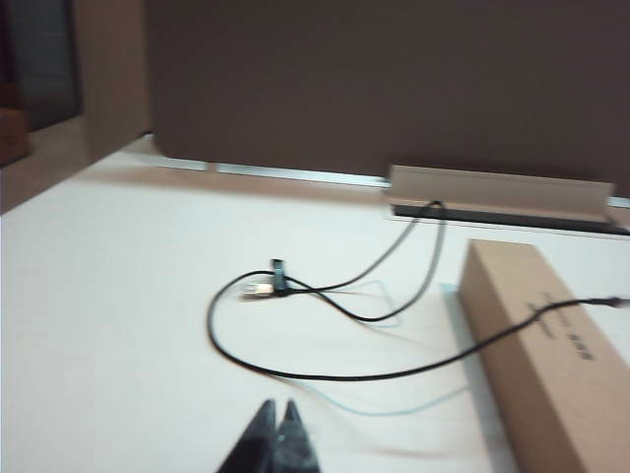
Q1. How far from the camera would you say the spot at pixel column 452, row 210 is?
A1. About 73cm from the camera.

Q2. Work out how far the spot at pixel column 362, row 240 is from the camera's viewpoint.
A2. Roughly 60cm.

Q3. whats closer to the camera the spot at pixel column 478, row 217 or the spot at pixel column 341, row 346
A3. That would be the spot at pixel column 341, row 346.

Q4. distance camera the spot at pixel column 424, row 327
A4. It's roughly 43cm from the lens.

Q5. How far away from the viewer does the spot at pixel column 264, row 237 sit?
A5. About 58cm.

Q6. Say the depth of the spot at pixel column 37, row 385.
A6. It's roughly 33cm from the lens.

